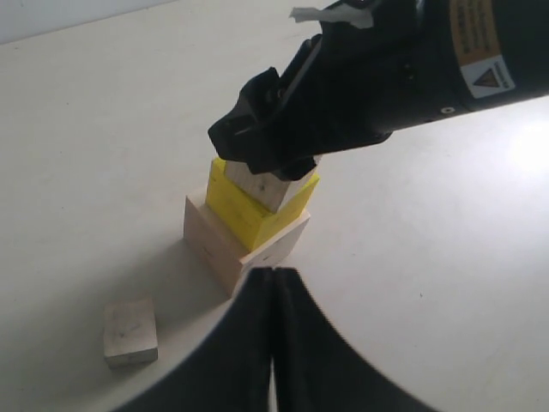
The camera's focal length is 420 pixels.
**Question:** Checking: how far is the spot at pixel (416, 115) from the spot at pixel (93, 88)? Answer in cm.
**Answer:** 43.7 cm.

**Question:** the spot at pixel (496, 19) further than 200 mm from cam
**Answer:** No.

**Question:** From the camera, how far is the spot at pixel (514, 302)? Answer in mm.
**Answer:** 458 mm.

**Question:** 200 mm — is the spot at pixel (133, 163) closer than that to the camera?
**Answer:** No.

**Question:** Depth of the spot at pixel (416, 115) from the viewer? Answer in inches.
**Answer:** 7.4 in.

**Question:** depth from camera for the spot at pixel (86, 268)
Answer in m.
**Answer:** 0.392 m.

